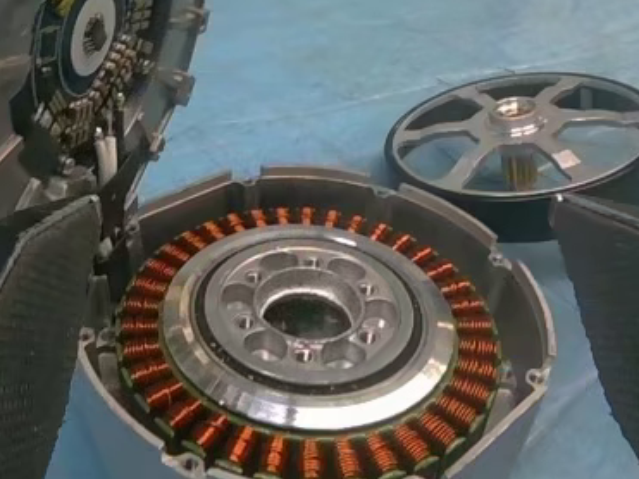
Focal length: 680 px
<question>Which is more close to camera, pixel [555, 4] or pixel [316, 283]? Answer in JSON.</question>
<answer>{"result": "pixel [316, 283]"}</answer>
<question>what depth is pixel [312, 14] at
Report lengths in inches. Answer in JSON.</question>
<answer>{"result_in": 14.2}</answer>
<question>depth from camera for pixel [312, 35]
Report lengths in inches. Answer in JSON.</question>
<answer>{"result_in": 13.2}</answer>
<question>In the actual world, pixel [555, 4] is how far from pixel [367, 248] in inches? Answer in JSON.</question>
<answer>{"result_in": 12.1}</answer>
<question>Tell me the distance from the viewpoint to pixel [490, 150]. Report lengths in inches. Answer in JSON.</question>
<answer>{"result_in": 8.6}</answer>
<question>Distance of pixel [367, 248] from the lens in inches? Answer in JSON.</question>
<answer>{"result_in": 6.1}</answer>
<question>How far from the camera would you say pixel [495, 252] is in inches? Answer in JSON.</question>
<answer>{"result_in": 5.9}</answer>
